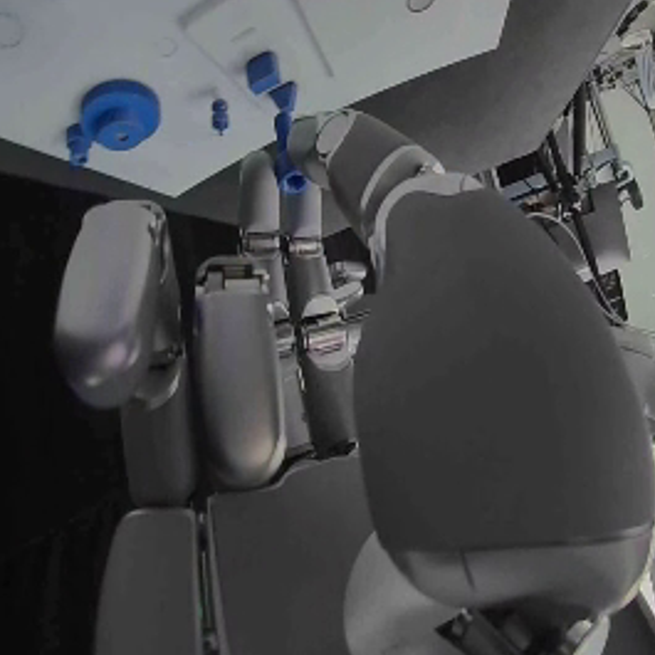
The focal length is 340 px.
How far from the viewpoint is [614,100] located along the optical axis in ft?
7.024

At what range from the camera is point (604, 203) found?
1234mm

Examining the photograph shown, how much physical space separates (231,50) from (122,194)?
207 mm

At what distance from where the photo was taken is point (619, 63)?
1.801 m

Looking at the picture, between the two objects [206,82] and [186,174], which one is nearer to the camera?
[206,82]

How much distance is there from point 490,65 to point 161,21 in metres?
0.321

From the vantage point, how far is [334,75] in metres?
0.243

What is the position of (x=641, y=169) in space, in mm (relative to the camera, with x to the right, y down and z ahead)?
(2974, -1104, 2078)

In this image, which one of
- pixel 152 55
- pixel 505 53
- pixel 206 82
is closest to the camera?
pixel 152 55

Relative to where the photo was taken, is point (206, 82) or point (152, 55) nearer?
point (152, 55)

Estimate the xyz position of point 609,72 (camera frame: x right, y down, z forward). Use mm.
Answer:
(2623, -1846, 1972)

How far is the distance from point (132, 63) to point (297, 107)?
0.150 meters

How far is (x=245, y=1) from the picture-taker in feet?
0.507

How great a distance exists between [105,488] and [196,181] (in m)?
0.448

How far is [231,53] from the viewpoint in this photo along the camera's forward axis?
0.190 m

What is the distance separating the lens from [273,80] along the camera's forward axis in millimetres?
201

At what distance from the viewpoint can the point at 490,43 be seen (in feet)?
0.787

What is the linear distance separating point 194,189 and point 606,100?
12.343 feet

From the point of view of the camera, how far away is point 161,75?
189mm

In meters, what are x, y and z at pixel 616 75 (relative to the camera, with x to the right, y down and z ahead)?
(2.710, -1.834, 1.951)

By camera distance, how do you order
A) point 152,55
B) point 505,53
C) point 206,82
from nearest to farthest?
1. point 152,55
2. point 206,82
3. point 505,53

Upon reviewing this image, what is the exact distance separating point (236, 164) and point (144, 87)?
0.164 m

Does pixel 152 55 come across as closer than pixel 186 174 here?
Yes
